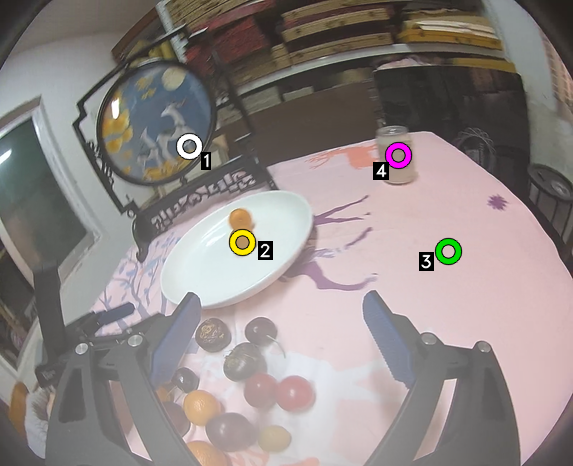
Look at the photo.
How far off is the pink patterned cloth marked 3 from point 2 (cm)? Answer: roughly 26.7 centimeters
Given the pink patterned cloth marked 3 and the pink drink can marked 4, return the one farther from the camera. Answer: the pink drink can
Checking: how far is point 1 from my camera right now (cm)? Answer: roughly 44.2 centimeters
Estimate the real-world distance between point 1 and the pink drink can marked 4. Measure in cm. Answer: roughly 42.7 centimeters
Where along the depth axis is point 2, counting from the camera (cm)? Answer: roughly 31.1 centimeters
